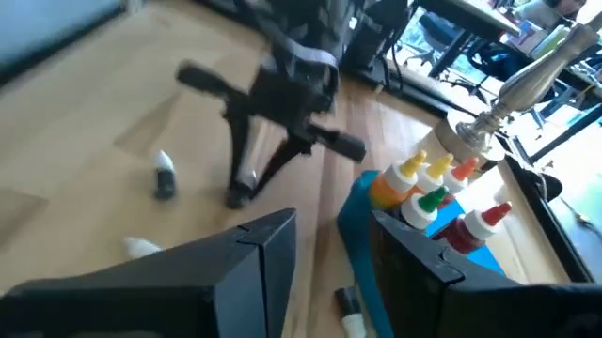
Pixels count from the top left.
Q1. Operator question: is the bin seen at (362, 234) to the gripper's left in this view?
A1. no

Q2. Depth estimate for the bin seen at (362, 234), please. Reply in plain English.
A2. In camera coordinates, the bin seen at (362, 234) has a depth of 29.1 cm.

Q3. How far should the fingers shift up or down, in the wrist frame, to be in line with the bin seen at (362, 234)? Reply in plain English.
A3. Measured in the wrist cam image, the bin seen at (362, 234)'s vertical distance from the end effector's aim line is 10.5 cm down.

